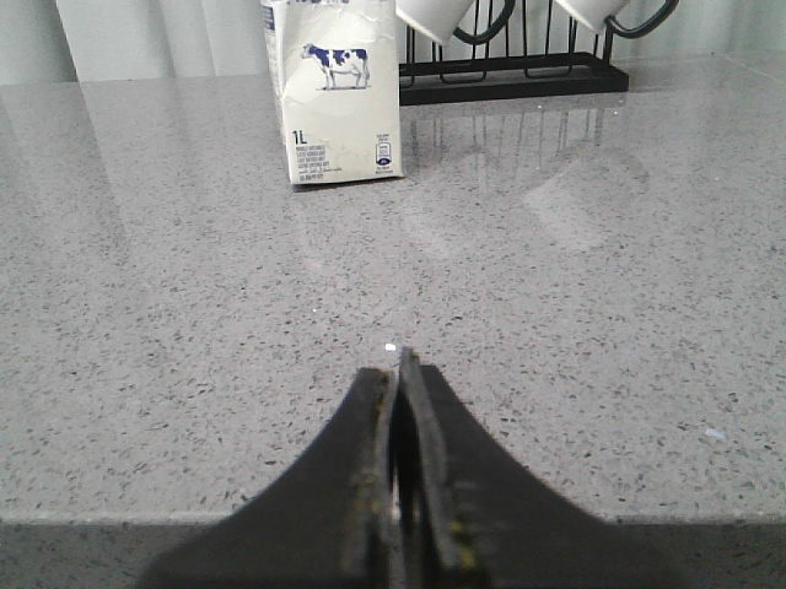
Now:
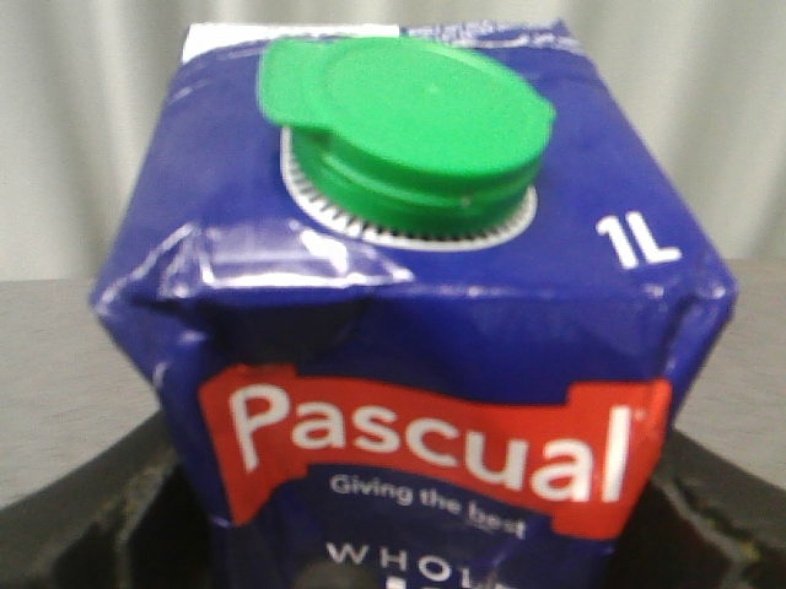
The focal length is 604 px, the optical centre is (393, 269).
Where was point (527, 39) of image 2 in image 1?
out of view
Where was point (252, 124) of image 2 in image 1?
out of view
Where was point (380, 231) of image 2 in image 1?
out of view
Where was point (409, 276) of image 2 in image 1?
out of view
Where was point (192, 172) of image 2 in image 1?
out of view
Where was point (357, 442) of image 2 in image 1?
out of view
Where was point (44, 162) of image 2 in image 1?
out of view
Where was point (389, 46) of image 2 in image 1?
out of view
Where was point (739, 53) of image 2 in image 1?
out of view
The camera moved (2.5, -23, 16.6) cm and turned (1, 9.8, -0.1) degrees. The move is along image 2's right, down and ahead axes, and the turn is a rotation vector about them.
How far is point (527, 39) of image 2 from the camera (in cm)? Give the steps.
Match in image 1: out of view, so can't triangulate
Depth ≈ 9.3 cm
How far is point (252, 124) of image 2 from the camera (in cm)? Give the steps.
Match in image 1: out of view, so can't triangulate
Depth ≈ 7.3 cm
